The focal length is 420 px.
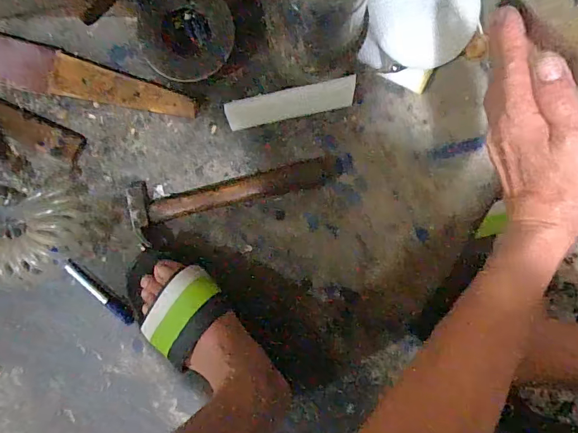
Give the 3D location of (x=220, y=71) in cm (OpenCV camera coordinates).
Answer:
(-8.2, -17.3, 49.7)

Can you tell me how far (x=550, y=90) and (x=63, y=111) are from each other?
50.9 cm

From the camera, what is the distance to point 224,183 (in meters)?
0.514

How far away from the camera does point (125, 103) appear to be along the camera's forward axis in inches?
20.04

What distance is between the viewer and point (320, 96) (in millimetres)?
504

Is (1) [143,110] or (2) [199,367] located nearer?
(2) [199,367]

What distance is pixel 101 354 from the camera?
521 millimetres

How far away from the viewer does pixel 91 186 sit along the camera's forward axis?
51.3cm

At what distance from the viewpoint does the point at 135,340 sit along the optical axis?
529 millimetres

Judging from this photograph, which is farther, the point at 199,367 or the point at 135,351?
the point at 135,351

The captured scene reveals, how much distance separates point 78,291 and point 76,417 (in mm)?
173

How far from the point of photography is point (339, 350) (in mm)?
507

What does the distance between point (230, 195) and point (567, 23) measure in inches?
16.01

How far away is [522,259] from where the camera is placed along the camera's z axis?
0.920ft

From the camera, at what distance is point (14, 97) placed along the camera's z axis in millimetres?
513

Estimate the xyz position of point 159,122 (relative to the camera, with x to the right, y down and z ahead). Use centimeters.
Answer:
(-15.9, -11.6, 51.1)

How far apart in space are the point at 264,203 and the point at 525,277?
0.313 m

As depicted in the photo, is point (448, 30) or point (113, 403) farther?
point (113, 403)

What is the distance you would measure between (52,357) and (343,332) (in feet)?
1.197

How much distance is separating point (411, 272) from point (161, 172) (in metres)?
0.332

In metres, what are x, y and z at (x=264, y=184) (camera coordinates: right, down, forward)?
(-0.031, -0.040, 0.521)
